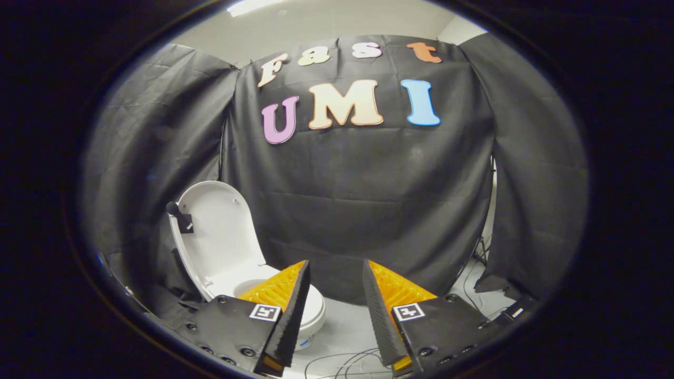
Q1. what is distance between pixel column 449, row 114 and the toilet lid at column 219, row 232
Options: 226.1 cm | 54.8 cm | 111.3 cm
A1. 111.3 cm

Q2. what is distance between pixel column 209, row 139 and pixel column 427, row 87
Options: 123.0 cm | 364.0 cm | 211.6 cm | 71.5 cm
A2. 123.0 cm

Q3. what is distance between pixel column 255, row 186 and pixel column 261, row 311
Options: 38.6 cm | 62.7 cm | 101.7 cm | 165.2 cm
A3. 101.7 cm

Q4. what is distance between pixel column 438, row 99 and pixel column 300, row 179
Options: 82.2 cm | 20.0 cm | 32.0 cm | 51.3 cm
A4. 82.2 cm

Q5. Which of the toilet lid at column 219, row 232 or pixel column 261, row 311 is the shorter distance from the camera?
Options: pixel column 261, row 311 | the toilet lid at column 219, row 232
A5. pixel column 261, row 311

